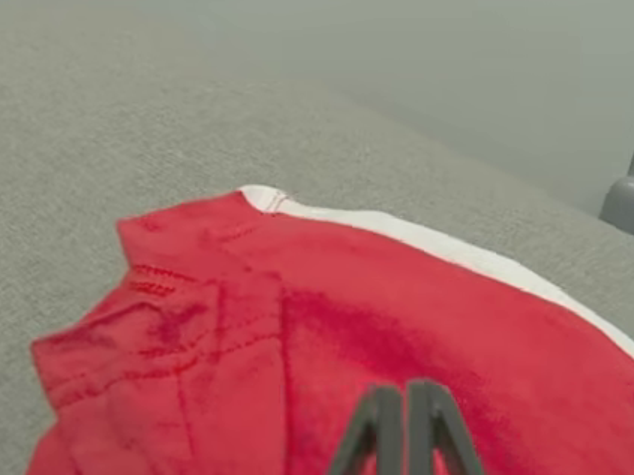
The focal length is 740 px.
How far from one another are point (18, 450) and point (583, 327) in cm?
17.0

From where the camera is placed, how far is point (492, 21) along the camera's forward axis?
71.0cm

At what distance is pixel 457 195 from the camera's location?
37.3cm

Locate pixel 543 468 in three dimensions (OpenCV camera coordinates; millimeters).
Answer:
(51, 52, 159)

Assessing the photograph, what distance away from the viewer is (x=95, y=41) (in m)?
0.521

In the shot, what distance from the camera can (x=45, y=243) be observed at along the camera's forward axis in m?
0.314

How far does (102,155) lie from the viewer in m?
0.377

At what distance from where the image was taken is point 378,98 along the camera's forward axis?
0.843 metres

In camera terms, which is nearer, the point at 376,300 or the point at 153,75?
the point at 376,300

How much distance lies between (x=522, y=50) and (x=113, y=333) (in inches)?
23.48

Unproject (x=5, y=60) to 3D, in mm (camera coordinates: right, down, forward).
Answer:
(-187, -105, 481)

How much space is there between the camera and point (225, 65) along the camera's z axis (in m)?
0.493

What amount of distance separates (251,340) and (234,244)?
0.039 metres

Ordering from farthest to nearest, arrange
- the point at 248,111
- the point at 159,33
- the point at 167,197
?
the point at 159,33 → the point at 248,111 → the point at 167,197

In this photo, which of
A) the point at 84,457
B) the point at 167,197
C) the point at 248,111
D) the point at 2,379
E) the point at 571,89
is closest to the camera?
the point at 84,457

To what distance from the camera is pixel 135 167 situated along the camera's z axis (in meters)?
0.367

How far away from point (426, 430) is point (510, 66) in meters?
0.673

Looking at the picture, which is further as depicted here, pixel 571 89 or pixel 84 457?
pixel 571 89

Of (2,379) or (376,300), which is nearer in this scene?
(376,300)

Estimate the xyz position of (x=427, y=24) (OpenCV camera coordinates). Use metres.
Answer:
(0.112, -0.209, 0.765)

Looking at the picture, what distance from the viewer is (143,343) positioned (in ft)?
0.609

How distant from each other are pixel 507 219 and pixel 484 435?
205 mm

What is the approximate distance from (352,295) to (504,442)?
0.179 ft
